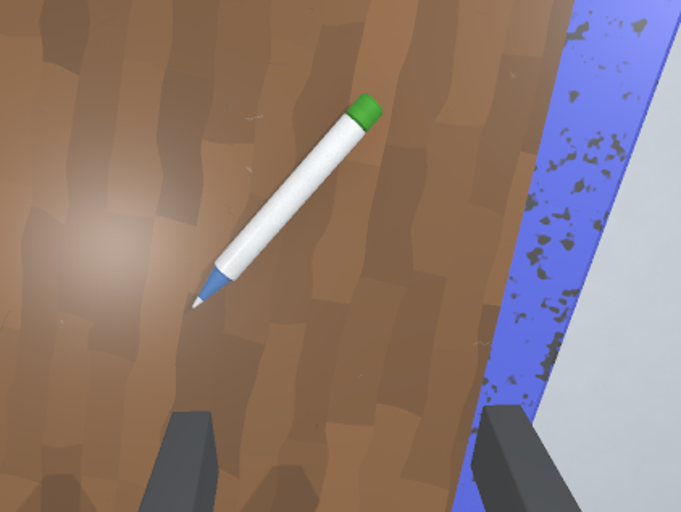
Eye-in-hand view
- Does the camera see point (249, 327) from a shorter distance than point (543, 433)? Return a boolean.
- true
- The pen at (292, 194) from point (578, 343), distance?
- 109.3 cm
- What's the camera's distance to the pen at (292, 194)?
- 18.0 cm
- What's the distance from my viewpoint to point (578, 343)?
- 113.9 cm
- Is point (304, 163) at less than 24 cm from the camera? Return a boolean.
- true
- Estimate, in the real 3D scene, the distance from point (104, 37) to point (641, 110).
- 17.2 cm
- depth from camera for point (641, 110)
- 18.7 cm
